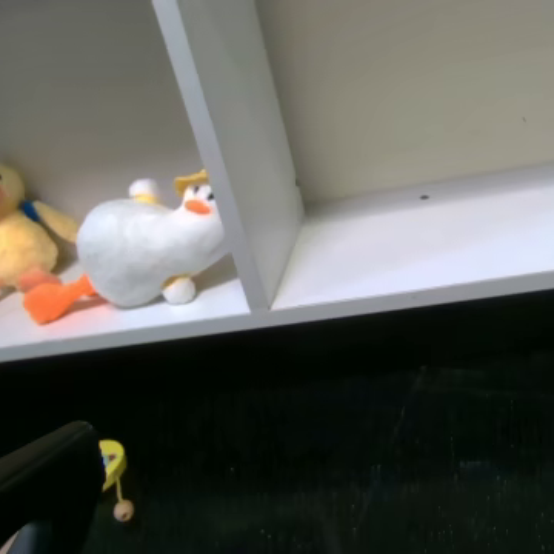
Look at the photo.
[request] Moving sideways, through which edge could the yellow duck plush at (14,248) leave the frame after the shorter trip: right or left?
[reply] Left.
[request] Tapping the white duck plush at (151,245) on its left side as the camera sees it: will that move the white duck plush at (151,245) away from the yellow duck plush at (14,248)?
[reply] Yes.
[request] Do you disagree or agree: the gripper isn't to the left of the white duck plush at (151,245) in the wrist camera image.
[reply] Agree.
